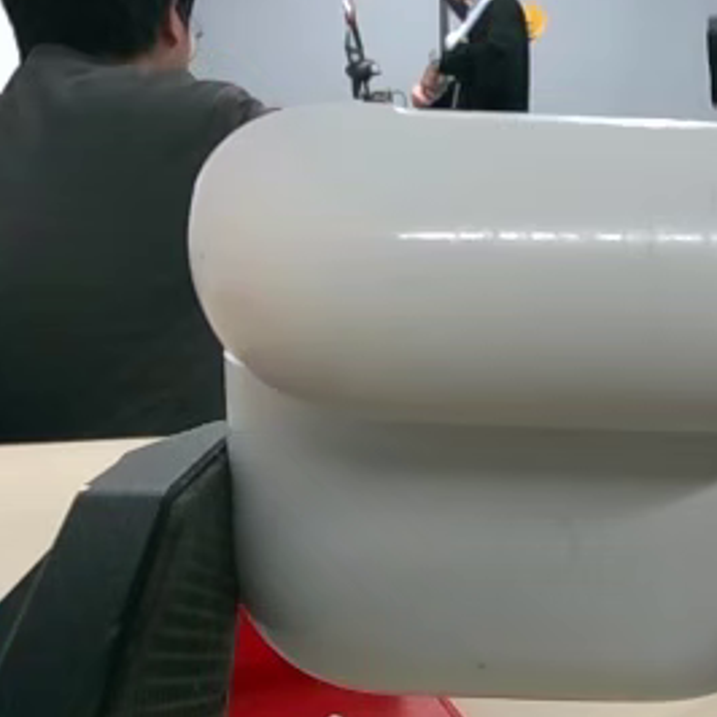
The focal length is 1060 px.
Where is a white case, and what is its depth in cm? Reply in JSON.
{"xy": [575, 416], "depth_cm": 7.8}
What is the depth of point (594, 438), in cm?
8.3
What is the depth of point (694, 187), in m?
0.075
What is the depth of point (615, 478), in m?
0.084
